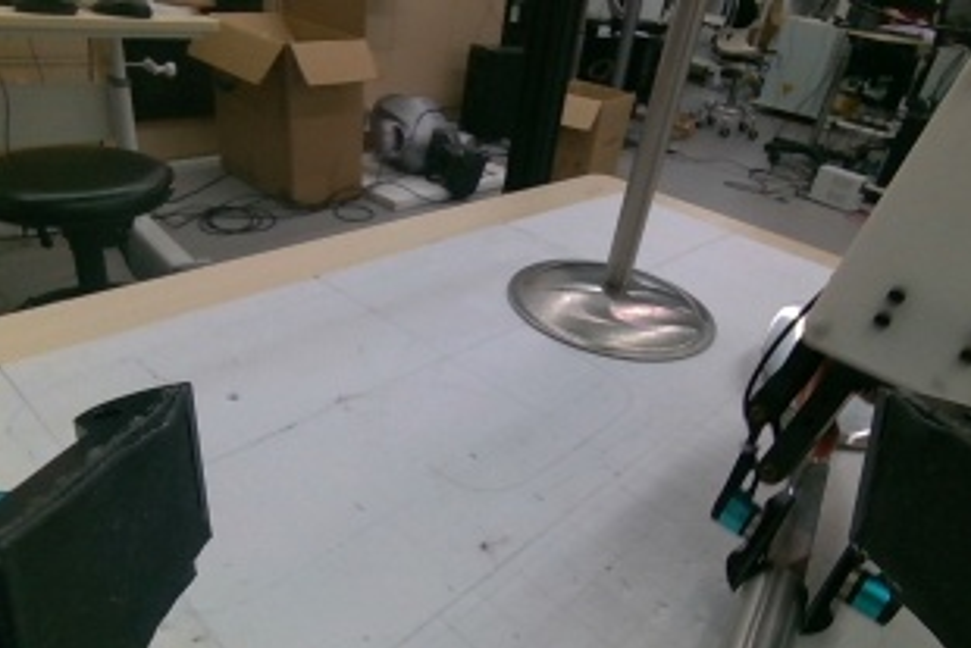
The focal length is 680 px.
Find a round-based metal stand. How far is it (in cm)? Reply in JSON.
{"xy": [643, 320], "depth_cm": 47.1}
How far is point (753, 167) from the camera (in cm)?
373.7
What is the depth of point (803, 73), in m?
3.782
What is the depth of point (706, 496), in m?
0.331
